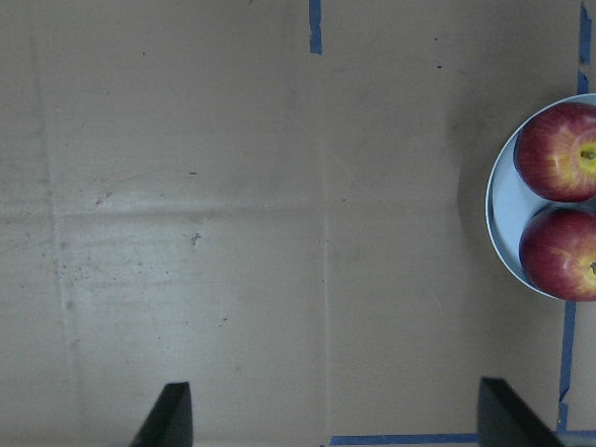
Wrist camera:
### Find the distance between the spot at <479, 83> and the camera. I need it in inches.
16.1

### How far is the spot at <546, 407> located from the spot at <294, 391>, in inches?
9.6

### depth from camera for the spot at <35, 185>
I need it in inches.
16.8

### Quick one: depth of the spot at <294, 391>, in inches?
17.9

### need distance the spot at <559, 407> to the spot at <35, 185>
I need it in inches.
21.1

### Compute the norm of the vector from the spot at <516, 29> to the spot at <479, 83>. I need it in inches.
2.1

### How far is the spot at <546, 407> from where the picture was taken, in inches?
17.9

### Estimate how far from the lens the spot at <516, 29> is. I need it in inches.
15.8

